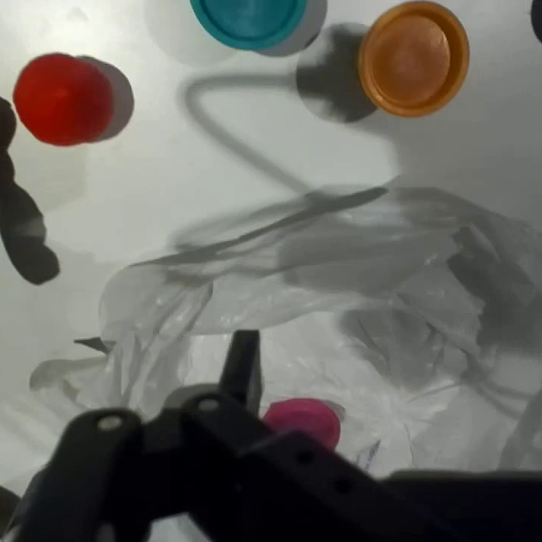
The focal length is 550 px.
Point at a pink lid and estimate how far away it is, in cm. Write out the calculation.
Position in the image: (294, 415)
Edge pixels: (270, 407), (340, 429)
Apparent span = sqrt((340 - 270)^2 + (429 - 407)^2) = 73 px
Actual span ≈ 5.1 cm
Distance = focal length * actual span / apparent span = 550 * 5.1 / 73 = 38.4 cm
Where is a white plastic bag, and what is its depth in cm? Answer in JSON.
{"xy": [405, 292], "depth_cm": 33.7}
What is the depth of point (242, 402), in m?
0.12
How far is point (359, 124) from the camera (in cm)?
31.5
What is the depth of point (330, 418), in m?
0.38
